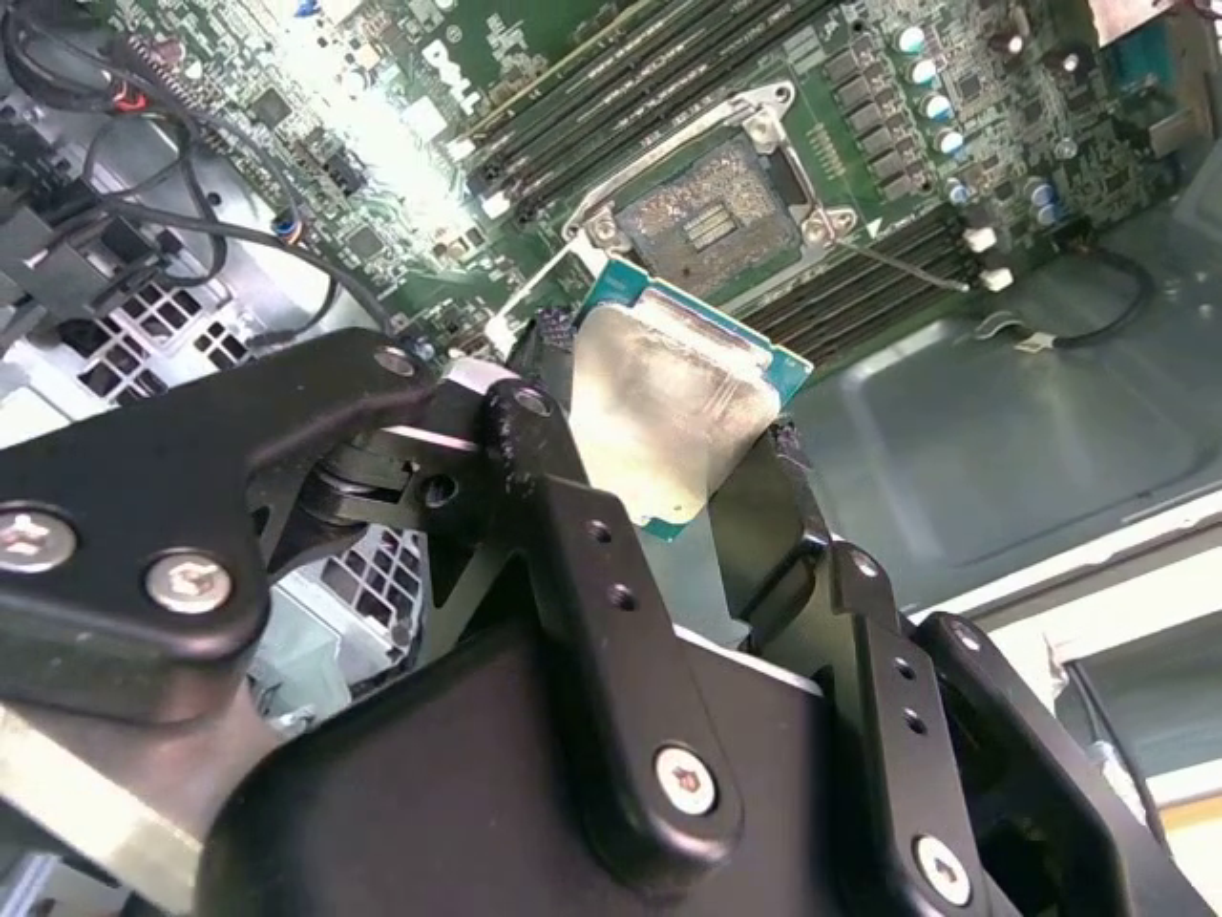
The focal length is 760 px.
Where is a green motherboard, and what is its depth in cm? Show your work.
Position in the image: (795, 157)
Edges: (294, 184), (1173, 184)
Size in the image = 1173 - 294 = 879 px
True size ~ 34.4 cm
Distance from the camera = focal length * true size / size in the image = 760 * 34.4 / 879 = 29.7 cm
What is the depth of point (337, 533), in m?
0.098
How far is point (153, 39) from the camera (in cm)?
27.0
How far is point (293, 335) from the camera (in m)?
0.344
